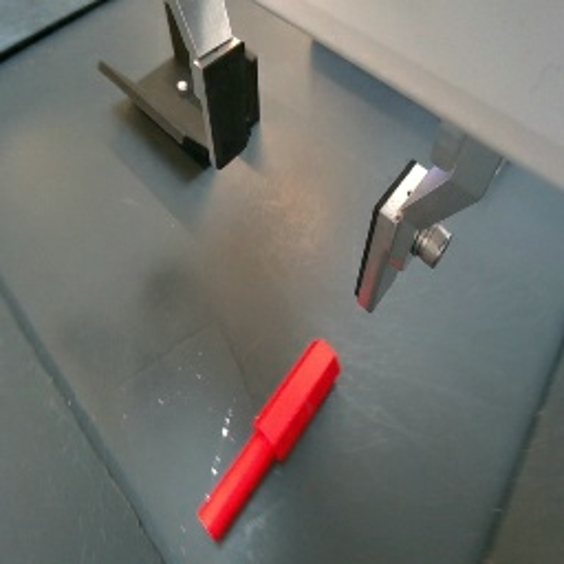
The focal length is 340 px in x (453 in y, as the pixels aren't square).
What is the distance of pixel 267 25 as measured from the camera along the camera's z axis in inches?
15.74

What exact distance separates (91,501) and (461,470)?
0.203 m

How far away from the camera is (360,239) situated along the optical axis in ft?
0.874

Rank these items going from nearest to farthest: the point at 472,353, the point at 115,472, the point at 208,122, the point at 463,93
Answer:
the point at 463,93
the point at 208,122
the point at 115,472
the point at 472,353

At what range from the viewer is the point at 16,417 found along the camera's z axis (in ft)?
0.616

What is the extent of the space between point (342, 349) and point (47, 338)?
201mm

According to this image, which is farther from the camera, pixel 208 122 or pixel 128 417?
pixel 128 417

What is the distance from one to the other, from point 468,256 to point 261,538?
0.681 ft

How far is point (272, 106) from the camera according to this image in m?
0.336

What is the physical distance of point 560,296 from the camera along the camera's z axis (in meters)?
0.243

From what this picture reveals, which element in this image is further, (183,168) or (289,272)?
(183,168)

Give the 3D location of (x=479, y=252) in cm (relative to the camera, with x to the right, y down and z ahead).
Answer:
(15.5, -1.7, 26.0)

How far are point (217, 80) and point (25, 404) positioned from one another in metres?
0.173

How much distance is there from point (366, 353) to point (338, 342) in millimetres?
19

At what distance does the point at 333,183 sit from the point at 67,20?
0.364 meters

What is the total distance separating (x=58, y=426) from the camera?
0.196m

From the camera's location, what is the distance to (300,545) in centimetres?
18.1

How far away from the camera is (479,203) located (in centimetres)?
28.0

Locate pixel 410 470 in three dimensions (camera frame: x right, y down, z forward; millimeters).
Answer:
(78, 81, 196)

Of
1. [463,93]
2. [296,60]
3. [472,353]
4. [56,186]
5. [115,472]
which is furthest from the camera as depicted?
[296,60]

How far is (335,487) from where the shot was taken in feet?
0.633

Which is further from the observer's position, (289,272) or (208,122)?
(289,272)

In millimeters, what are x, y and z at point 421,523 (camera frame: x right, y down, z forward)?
(79, 98, 185)
